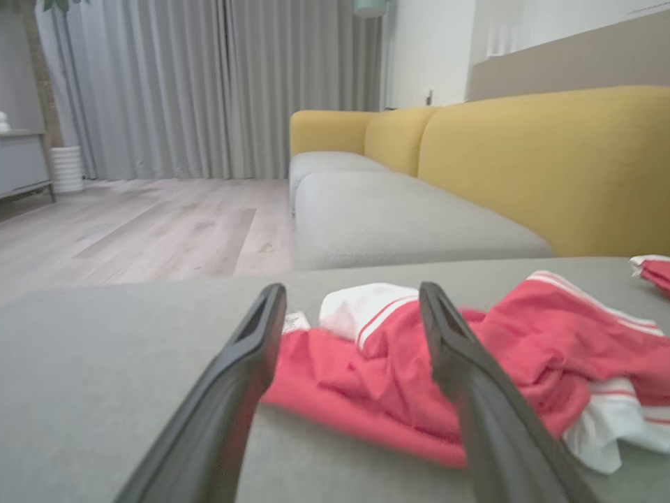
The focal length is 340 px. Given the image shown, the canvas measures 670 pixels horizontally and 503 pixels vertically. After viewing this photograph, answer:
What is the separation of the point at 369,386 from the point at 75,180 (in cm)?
339.4

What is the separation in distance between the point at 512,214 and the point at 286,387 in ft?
3.008

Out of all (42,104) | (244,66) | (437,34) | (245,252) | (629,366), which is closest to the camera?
(629,366)

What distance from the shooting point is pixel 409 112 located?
188.3 cm

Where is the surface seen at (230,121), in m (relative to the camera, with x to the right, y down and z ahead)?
(-1.038, -1.299, 3.483)

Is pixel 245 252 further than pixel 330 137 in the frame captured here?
No

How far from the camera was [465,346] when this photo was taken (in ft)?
0.248

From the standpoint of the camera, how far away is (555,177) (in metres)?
0.786

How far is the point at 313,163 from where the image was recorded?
6.561 ft

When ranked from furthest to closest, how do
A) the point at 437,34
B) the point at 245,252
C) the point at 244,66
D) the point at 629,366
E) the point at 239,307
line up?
the point at 244,66
the point at 437,34
the point at 245,252
the point at 239,307
the point at 629,366

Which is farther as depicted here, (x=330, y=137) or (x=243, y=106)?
(x=243, y=106)

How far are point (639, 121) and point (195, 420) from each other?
87.7 cm

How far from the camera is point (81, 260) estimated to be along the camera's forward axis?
4.905ft

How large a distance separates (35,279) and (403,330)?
5.268 feet

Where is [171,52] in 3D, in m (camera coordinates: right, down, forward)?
(-1.515, -1.842, 3.235)

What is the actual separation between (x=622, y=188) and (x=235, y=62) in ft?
11.465

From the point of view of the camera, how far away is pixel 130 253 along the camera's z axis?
1.566 m

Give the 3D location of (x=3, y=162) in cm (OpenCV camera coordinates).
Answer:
(-196.7, -52.9, 203.0)

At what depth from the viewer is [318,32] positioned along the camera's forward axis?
3.305 meters

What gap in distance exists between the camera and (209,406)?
6.7 centimetres

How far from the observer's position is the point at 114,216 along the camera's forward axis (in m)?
2.162

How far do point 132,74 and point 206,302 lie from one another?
3.772 metres

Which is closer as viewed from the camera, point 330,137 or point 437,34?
point 437,34
